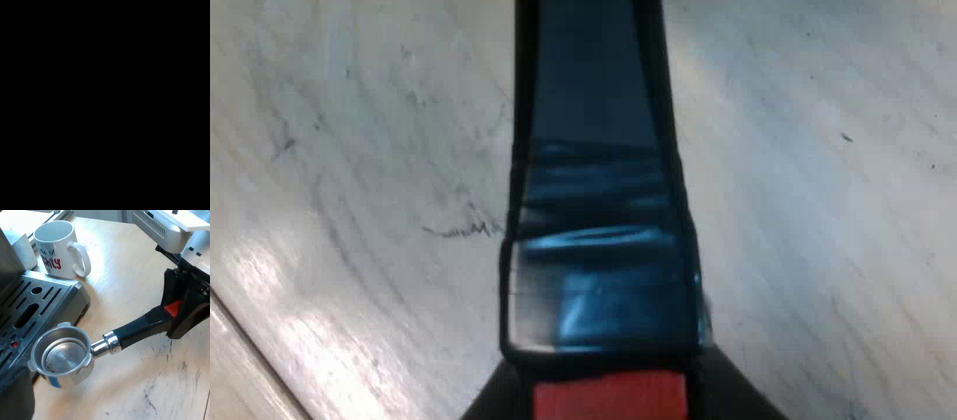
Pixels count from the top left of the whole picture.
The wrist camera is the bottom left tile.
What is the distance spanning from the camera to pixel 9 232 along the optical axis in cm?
58.3

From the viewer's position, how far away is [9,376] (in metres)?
0.10

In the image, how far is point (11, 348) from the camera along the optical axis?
396 millimetres

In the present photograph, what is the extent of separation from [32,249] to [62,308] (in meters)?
0.23

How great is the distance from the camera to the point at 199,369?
1.280ft

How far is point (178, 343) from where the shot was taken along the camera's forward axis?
427 mm

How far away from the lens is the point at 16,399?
0.10 metres

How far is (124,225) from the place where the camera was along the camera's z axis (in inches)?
27.77

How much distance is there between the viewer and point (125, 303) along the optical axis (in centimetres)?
50.7

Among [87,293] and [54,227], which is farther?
[54,227]

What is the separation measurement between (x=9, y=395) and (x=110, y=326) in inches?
14.89

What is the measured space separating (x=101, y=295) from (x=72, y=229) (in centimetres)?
14.0

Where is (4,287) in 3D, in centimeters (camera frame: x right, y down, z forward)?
(-17.8, -4.8, 49.0)

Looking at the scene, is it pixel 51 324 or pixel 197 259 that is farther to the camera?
pixel 51 324

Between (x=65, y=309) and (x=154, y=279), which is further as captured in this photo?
(x=154, y=279)

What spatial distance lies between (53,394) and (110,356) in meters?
0.10

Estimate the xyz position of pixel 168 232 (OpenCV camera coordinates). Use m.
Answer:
(0.056, -0.074, 0.237)
